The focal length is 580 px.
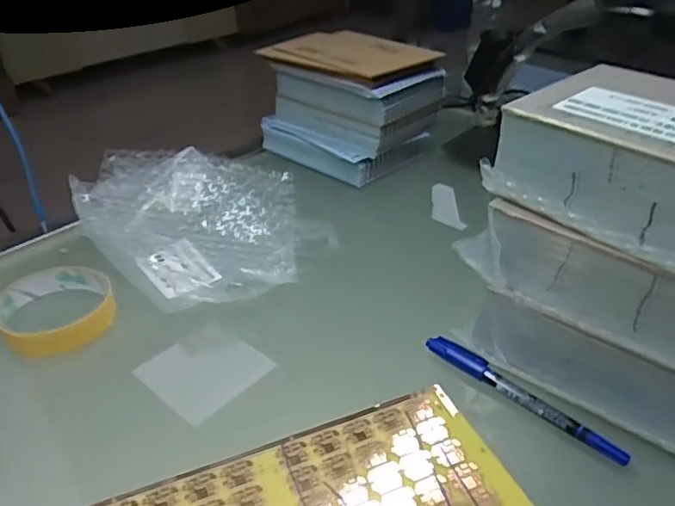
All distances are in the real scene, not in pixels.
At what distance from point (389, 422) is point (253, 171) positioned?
11.39 inches

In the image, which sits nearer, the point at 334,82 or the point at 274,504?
the point at 274,504

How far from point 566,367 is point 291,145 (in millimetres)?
407

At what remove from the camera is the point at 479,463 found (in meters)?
0.327

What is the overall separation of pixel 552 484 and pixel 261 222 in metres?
0.308

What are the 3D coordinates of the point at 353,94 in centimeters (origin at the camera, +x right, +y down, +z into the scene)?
(1.6, -16.0, 57.9)

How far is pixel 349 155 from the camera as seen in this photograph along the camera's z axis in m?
0.610

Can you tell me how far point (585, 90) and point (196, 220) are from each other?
317 mm

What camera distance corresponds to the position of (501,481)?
0.317 m

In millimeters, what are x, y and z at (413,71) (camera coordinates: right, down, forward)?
(79, -187, 595)

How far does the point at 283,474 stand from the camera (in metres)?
0.318

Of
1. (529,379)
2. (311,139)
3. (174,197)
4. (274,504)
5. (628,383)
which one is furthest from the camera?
(311,139)

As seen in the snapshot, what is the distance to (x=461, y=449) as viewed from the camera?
33.4cm

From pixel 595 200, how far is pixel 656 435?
146mm

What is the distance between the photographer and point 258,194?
0.527 meters

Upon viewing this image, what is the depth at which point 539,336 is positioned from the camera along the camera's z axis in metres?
0.366

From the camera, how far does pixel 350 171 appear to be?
24.09 inches

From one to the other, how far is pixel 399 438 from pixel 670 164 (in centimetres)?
20.4

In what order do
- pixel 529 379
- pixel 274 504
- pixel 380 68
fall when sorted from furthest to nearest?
pixel 380 68 → pixel 529 379 → pixel 274 504

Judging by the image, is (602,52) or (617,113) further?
(602,52)

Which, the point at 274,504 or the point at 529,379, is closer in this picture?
the point at 274,504

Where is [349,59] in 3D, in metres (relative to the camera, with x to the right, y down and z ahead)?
(0.013, -0.197, 0.587)

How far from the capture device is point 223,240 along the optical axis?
19.17 inches
